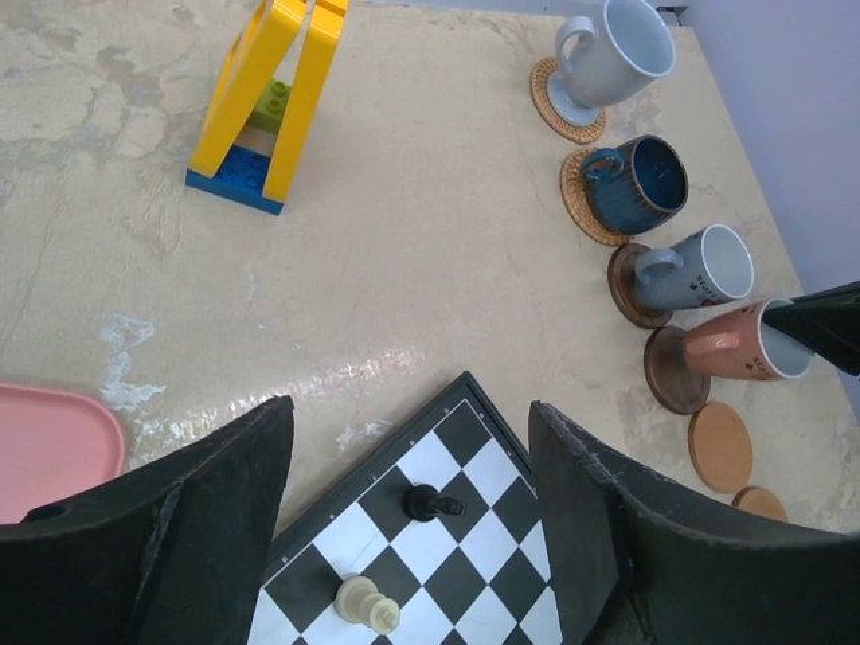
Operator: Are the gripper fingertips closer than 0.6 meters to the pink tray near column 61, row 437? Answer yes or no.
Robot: yes
